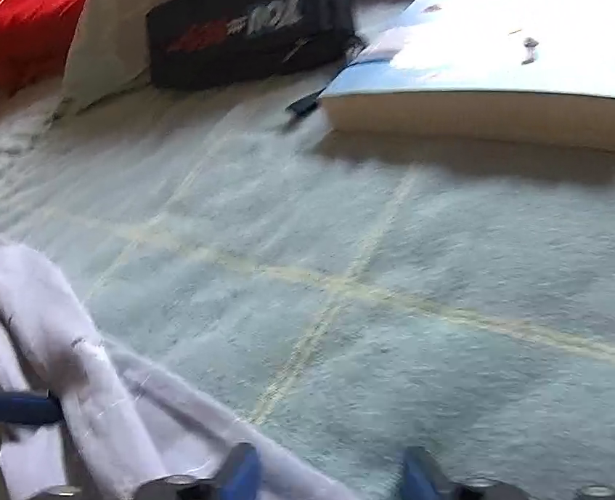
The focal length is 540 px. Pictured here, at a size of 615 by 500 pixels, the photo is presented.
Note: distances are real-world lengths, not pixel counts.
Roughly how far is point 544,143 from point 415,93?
0.073m

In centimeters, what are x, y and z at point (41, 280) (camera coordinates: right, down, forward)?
(-16.5, 1.4, 30.9)

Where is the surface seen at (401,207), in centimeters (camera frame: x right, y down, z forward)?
(4.2, -2.0, 24.5)

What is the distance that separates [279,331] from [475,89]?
0.152 metres

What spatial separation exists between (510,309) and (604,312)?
0.034 meters

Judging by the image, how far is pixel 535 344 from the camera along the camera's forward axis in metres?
0.167

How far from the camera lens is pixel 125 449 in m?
0.174

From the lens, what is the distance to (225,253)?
27.5 centimetres

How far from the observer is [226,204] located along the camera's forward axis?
309mm

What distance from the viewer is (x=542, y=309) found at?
176 mm

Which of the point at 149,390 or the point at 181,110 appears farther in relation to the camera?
the point at 181,110

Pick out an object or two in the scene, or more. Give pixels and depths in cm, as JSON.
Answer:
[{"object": "garment", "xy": [96, 386], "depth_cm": 20.4}]

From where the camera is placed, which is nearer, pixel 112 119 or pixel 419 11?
pixel 419 11

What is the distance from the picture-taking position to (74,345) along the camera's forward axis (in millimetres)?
236

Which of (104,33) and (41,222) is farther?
(104,33)

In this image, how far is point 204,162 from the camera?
0.358m

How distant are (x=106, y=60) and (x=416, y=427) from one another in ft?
1.796

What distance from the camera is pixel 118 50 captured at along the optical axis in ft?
1.782
